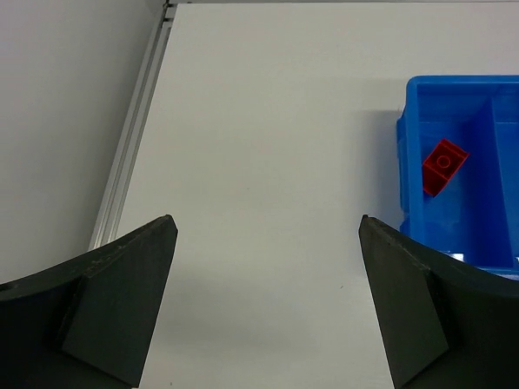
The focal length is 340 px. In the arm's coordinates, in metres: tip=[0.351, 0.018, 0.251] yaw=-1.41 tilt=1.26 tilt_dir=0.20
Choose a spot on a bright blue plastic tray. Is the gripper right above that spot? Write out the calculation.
Bright blue plastic tray: pixel (491, 219)
Where the gripper would land: (301, 279)
Gap right in the image ~ 0.196 m
Gap up in the image ~ 0.051 m
Image right, in the arm's axes = (cos(yaw), sin(yaw)) = (cos(-1.41), sin(-1.41)) = (0.160, -0.987)
Image up, in the arm's axes = (-sin(yaw), cos(yaw)) = (0.987, 0.160)
Move = gap right * image right + gap up * image up = 0.196 * (0.160, -0.987) + 0.051 * (0.987, 0.160) = (0.082, -0.185) m
Goal = tip + move = (0.351, 0.018) + (0.082, -0.185) = (0.433, -0.167) m
Length of the move = sqrt(0.082**2 + (-0.185)**2) = 0.202 m
Lined up (within 0.02 m)? 0.202 >= 0.02, so no
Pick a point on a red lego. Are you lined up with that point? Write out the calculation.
Red lego: pixel (447, 156)
Where the gripper would land: (301, 279)
Gap right in the image ~ 0.162 m
Gap up in the image ~ 0.121 m
Image right, in the arm's axes = (cos(yaw), sin(yaw)) = (cos(-1.41), sin(-1.41)) = (0.160, -0.987)
Image up, in the arm's axes = (-sin(yaw), cos(yaw)) = (0.987, 0.160)
Move = gap right * image right + gap up * image up = 0.162 * (0.160, -0.987) + 0.121 * (0.987, 0.160) = (0.145, -0.141) m
Goal = tip + move = (0.351, 0.018) + (0.145, -0.141) = (0.496, -0.123) m
Length of the move = sqrt(0.145**2 + (-0.141)**2) = 0.202 m
Lined up (within 0.02 m)? 0.202 >= 0.02, so no
